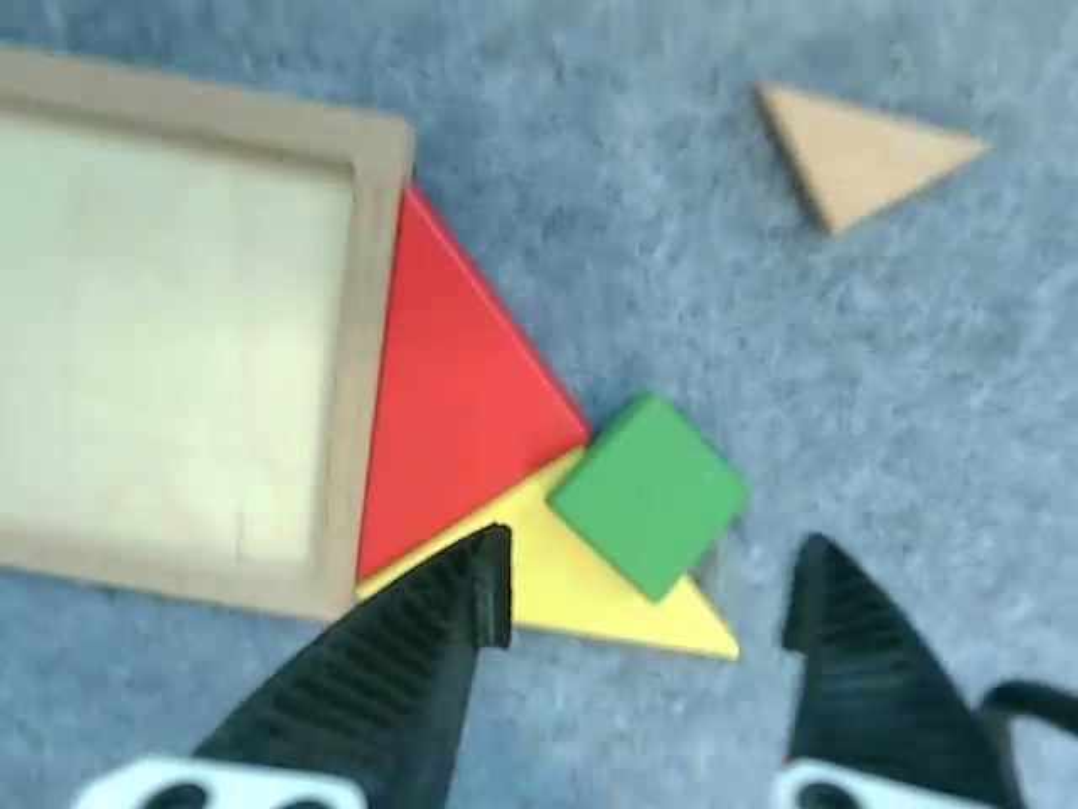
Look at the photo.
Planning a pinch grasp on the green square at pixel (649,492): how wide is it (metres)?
0.034
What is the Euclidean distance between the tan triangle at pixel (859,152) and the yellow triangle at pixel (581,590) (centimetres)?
11.2
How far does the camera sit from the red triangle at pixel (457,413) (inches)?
6.7
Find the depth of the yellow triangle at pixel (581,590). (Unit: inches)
7.1
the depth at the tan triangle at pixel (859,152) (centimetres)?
14.9
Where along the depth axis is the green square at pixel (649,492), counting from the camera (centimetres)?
16.4
